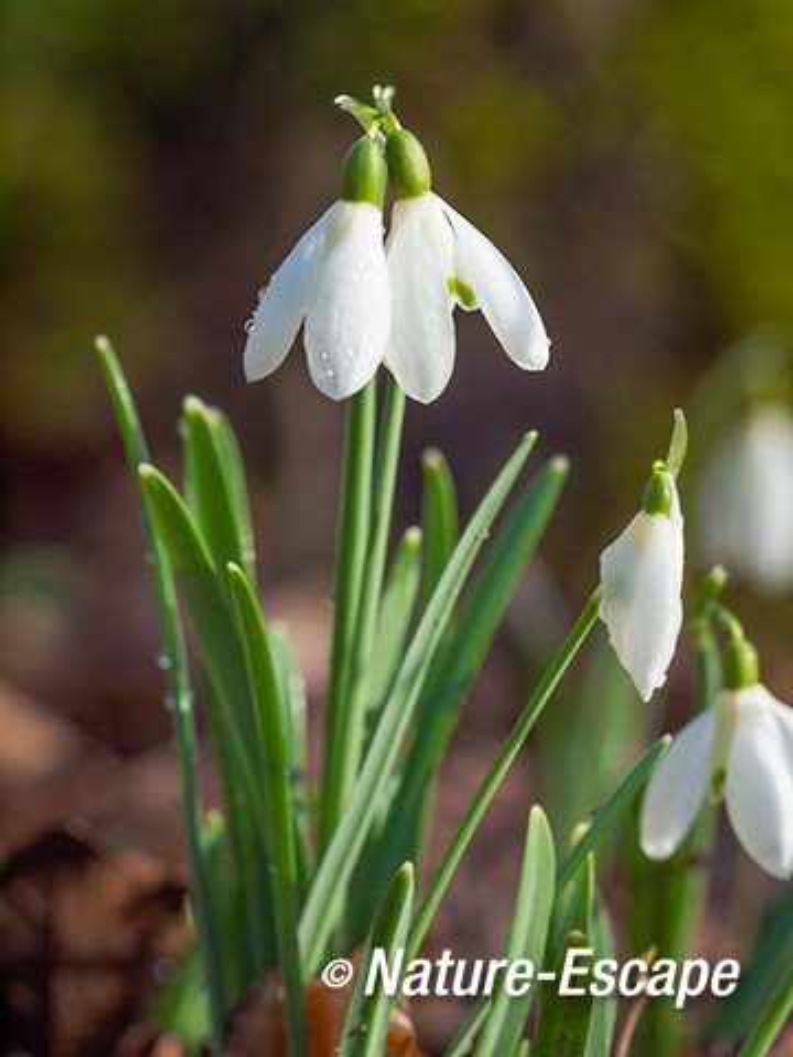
Question: How wide does the hand have to open to take the flower cluster seen at column 388, row 280?
A) 1.7 cm
B) 5.7 cm
C) 10.6 cm
D) 3.1 cm
Answer: D)

Question: how long is the thing, the blade-shaped leaf seen at column 397, row 721
A) 3.1 cm
B) 0.7 cm
C) 1.5 cm
D) 6.4 cm
Answer: D)

Question: Looking at this photo, what's the depth of the green stem seen at column 346, row 595?
A) 25.0 cm
B) 6.8 cm
C) 13.0 cm
Answer: A)

Question: How long would a straight line from the slender green leaf seen at column 175, row 694 to the blade-shaped leaf seen at column 397, row 721 be?
A) 0.8 cm
B) 1.5 cm
C) 0.5 cm
D) 2.7 cm
Answer: D)

Question: Determine the distance from the snowdrop flower seen at column 446, row 280 to the green stem seen at column 346, row 595.
A) 11.8 cm
B) 7.2 cm
C) 4.3 cm
D) 2.6 cm
Answer: C)

